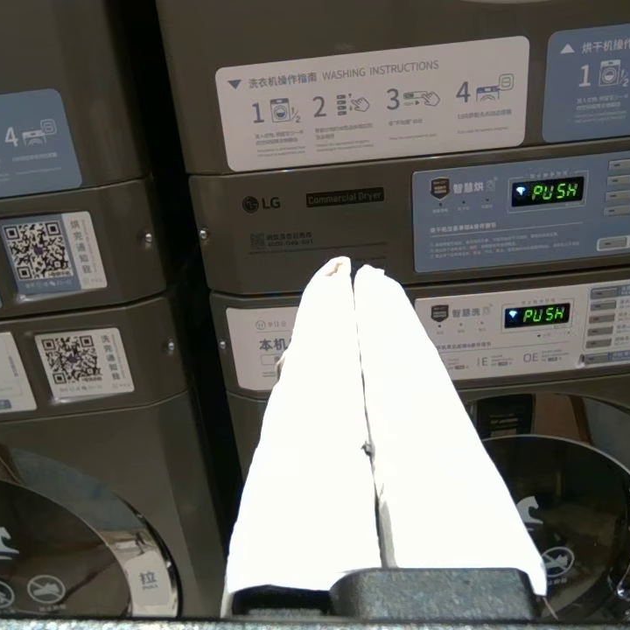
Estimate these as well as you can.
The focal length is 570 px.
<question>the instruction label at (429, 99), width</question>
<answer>9.4 cm wide.</answer>
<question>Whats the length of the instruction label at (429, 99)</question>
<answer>Somewhere around 28.6 cm.</answer>
